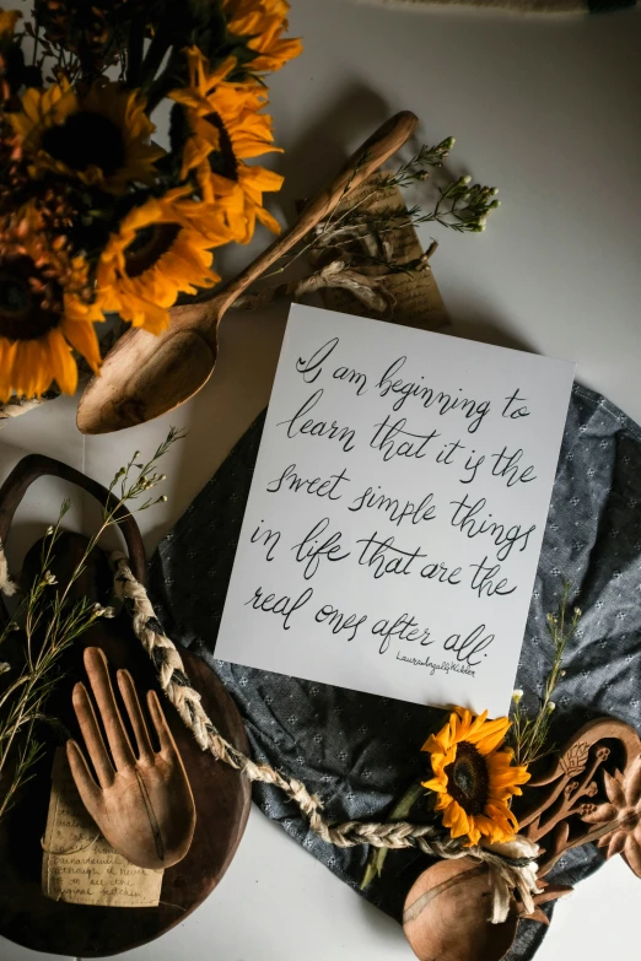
<question>how wide the wooden hand form is? Round it. Answer in a sentence.</question>
<answer>I'd say 0.07 m.</answer>
<question>how wide the aged paper tag located at (400, 254) is? Round it. Answer in a sentence.</question>
<answer>I'd say 0.08 m.</answer>
<question>how wide the handwritten quote card located at (397, 512) is? Round it. Answer in a sentence.</question>
<answer>I'd say 0.21 m.</answer>
<question>I'm curious how long the wooden hand form is. Round it. Tell me briefly.</question>
<answer>0.16 m.</answer>
<question>I'd like the distance from the camera to the braided rope located at (345, 833). Round it. Answer in a sentence.</question>
<answer>It's about 0.65 m away.</answer>
<question>What's the depth of the handwritten quote card located at (397, 512) in this frame? Round it. Tell me briefly.</question>
<answer>0.66 m or so.</answer>
